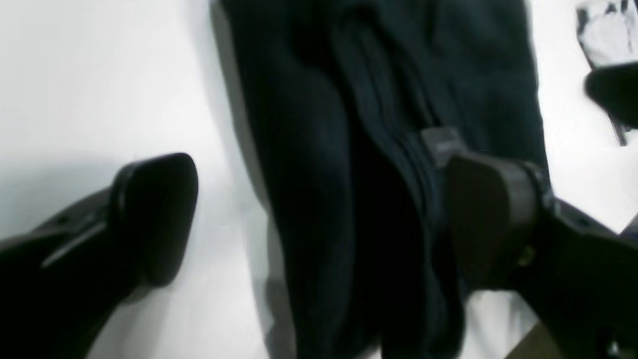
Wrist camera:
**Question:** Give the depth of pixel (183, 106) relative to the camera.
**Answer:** 0.145 meters from the camera.

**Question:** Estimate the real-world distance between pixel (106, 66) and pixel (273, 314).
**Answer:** roughly 0.131 meters

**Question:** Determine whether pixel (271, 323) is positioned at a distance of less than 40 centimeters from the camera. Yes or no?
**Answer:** yes

